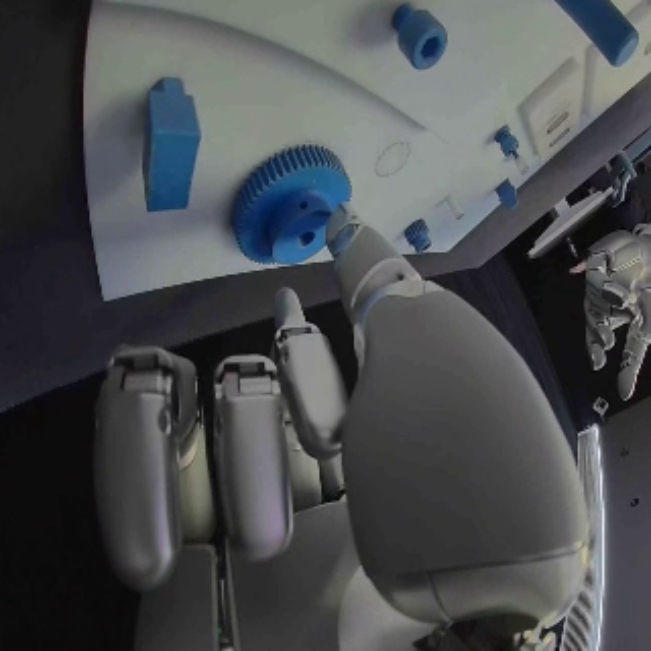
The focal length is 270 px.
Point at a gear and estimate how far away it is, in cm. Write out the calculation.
Position in the image: (287, 206)
Endpoints: (255, 262), (320, 146)
Apparent span = sqrt((320 - 255)**2 + (262 - 146)**2) = 133 px
True span ~ 5.4 cm
Depth = focal length * true span / apparent span = 270 * 5.4 / 133 = 11.0 cm
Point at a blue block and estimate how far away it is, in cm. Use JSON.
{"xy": [171, 143], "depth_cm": 4.8}
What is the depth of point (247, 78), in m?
0.067
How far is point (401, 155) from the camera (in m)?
0.145
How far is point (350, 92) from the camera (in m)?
0.092
